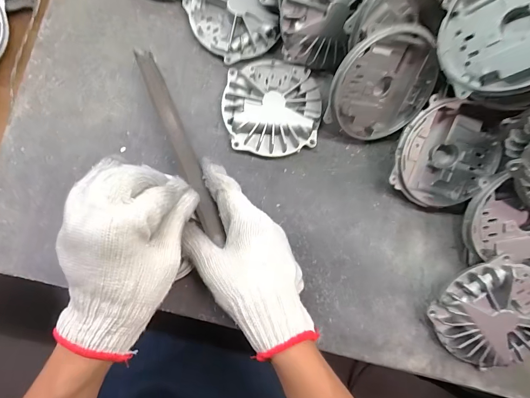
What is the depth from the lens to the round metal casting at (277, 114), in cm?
36.5
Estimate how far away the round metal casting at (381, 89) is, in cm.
33.9
